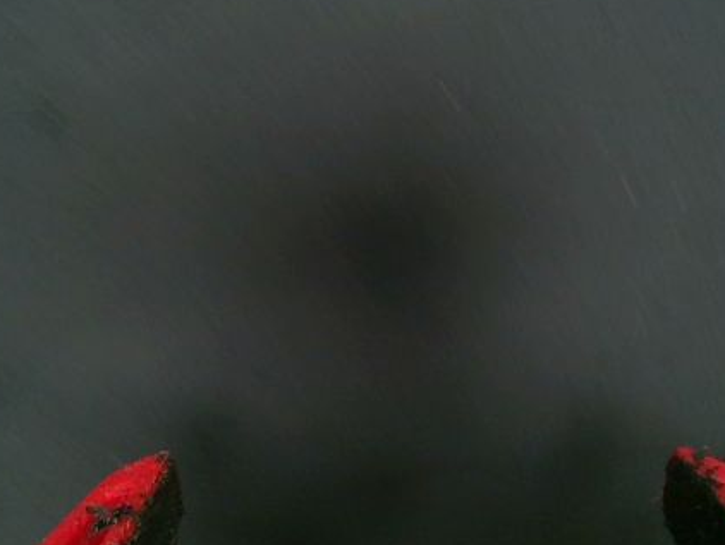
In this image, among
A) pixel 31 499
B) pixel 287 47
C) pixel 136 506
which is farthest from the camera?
pixel 31 499

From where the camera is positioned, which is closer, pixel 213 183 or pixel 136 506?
pixel 136 506

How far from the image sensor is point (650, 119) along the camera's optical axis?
120 mm

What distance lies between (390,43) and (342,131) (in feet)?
0.056

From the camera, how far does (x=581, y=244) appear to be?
4.99 inches

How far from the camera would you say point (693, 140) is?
4.78 inches

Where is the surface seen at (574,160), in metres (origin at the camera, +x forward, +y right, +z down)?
(0.123, 0.039, -0.020)

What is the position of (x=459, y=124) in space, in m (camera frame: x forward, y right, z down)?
(0.121, 0.017, -0.026)

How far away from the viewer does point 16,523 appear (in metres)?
0.146

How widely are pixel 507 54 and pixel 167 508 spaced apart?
0.092 meters

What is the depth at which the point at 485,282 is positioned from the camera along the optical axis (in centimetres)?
12.9

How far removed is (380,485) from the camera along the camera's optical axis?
0.142 metres

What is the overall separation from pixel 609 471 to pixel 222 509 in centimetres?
8.5

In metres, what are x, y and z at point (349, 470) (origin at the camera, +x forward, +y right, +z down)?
(0.141, -0.003, 0.043)

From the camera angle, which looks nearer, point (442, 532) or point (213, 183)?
point (213, 183)

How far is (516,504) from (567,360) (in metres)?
0.036

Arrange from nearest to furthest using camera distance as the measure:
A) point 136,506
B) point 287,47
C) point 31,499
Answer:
point 136,506
point 287,47
point 31,499

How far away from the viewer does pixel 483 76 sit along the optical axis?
119 millimetres

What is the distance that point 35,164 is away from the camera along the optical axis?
12.4 centimetres

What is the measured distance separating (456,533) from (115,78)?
116 mm

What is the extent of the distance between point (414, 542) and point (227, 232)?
0.080 meters

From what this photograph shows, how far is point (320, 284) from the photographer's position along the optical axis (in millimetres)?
129
